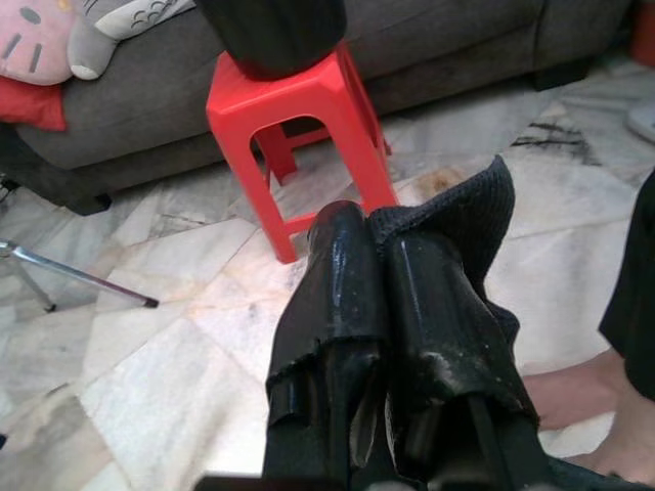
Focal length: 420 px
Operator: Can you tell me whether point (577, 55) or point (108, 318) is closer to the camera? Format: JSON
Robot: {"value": "point (577, 55)"}
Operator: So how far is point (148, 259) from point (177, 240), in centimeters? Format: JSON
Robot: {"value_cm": 10.1}
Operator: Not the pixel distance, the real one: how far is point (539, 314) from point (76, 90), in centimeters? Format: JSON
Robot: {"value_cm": 123.2}
